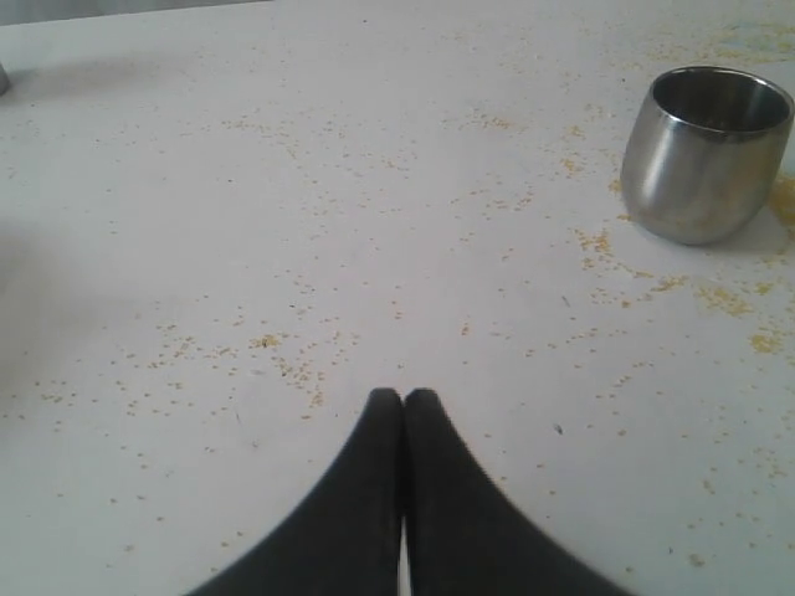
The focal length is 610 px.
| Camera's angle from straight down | 44 degrees |
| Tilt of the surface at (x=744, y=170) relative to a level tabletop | 89 degrees |
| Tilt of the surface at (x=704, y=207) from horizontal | 87 degrees |
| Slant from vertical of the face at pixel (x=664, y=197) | 1 degree |
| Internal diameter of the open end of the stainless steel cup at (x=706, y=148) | 59 mm |
